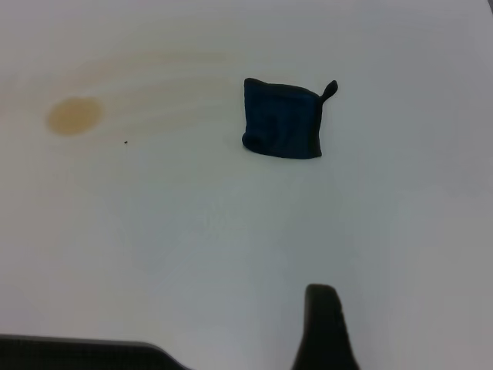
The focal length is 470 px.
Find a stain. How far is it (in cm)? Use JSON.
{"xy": [74, 116], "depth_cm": 61.6}
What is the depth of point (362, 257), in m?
0.51
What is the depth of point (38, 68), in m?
0.66
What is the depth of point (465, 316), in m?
0.47
